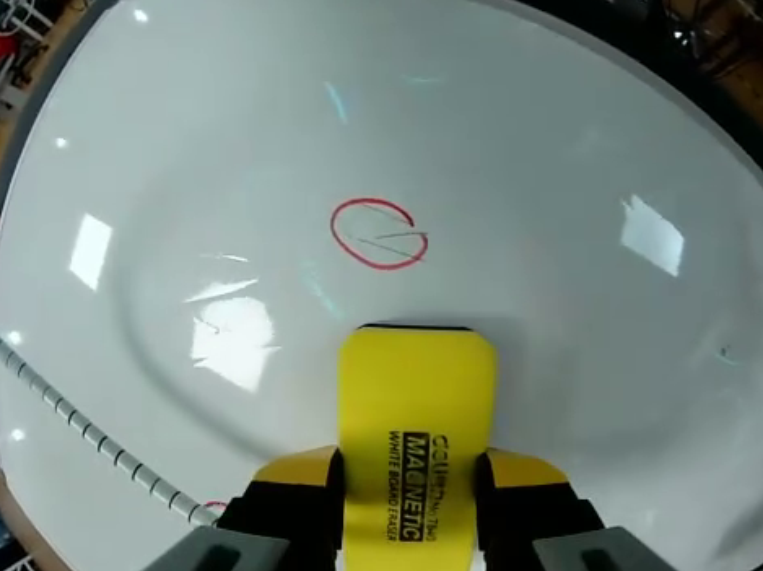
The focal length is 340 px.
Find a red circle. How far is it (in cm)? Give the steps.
Location: (378, 231)
Opposite edges: (355, 257), (404, 208)
Apparent size = sqrt((404 - 355)^2 + (257 - 208)^2) = 69 px
True size: about 2.7 cm
Distance from the camera = focal length * true size / apparent size = 340 * 2.7 / 69 = 13.3 cm
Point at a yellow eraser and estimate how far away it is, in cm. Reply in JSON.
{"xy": [415, 459], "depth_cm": 10.7}
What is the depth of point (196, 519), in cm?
12.9
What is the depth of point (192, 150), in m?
0.131
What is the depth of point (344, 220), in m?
0.129
